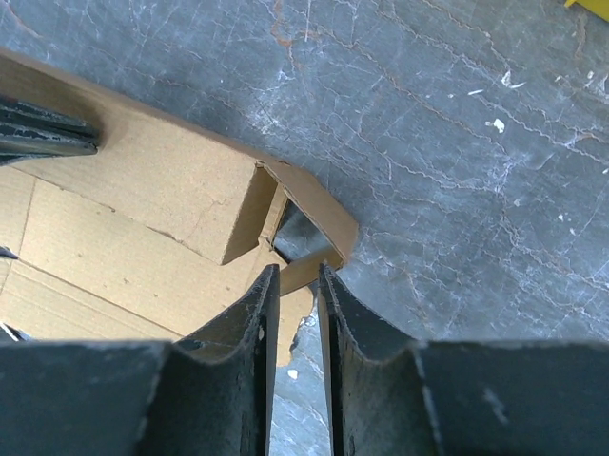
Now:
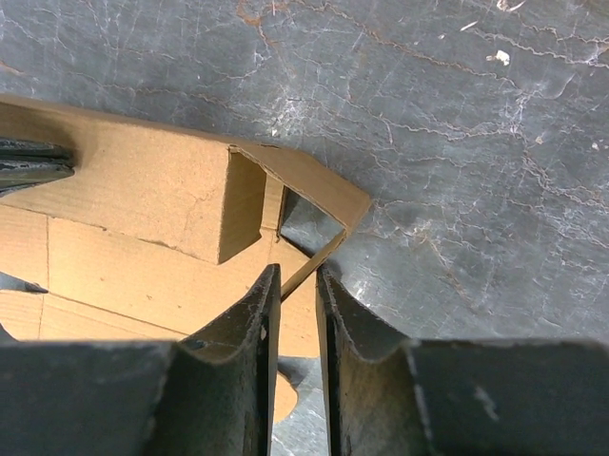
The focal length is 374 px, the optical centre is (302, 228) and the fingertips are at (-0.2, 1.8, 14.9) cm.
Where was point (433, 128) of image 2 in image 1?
[429, 174]
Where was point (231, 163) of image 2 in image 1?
[254, 177]
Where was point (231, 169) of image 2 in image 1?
[253, 182]
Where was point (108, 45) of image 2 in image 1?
[138, 30]
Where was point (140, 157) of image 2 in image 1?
[167, 152]
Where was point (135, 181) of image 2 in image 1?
[157, 173]
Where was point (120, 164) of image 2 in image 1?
[145, 154]
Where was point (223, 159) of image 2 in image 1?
[248, 171]
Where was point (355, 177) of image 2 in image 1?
[351, 203]
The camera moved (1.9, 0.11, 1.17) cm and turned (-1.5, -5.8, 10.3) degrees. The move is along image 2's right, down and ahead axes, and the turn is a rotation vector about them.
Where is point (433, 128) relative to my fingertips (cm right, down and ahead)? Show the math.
In image 1: (429, 174)
Lens distortion: small
Without the rotation = (429, 174) rotated by (1.5, 5.8, -10.3) degrees = (460, 135)
Parallax in x = 460 - 433 = 27 px
Pixels from centre = 460 - 302 = 158 px
Depth = (focal length * move right - pixels from centre * move ahead) / parallax = (374 * 1.9 - 158 * 1.17) / 27 = (710.6 - 184.86) / 27 = 525.74 / 27 = 19.5 cm
Right of the camera = (x - centre x) * depth / focal length = (433 - 302) * 19.5 / 374 = 6.8 cm
Down from the camera = (y - centre y) * depth / focal length = (128 - 228) * 19.5 / 374 = -5.2 cm
From the fingertips = (right, down, depth) - fingertips = (6.8, -5.2, 19.5) - (-0.2, 1.8, 14.9) = (7.0, -7.0, 4.6) cm
Between the fingers? no
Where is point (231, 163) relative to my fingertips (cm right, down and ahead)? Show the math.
In image 1: (254, 177)
Lens distortion: small
Without the rotation = (254, 177) rotated by (1.5, 5.8, -10.3) degrees = (283, 174)
Parallax in x = 283 - 231 = 52 px
Pixels from centre = 283 - 302 = -19 px
Depth = (focal length * move right - pixels from centre * move ahead) / parallax = (374 * 1.9 - (-19) * 1.17) / 52 = (710.6 - (-22.23)) / 52 = 732.83 / 52 = 14.1 cm
Right of the camera = (x - centre x) * depth / focal length = (231 - 302) * 14.1 / 374 = -2.7 cm
Down from the camera = (y - centre y) * depth / focal length = (163 - 228) * 14.1 / 374 = -2.5 cm
From the fingertips = (right, down, depth) - fingertips = (-2.7, -2.5, 14.1) - (-0.2, 1.8, 14.9) = (-2.5, -4.3, -0.8) cm
Between the fingers? no
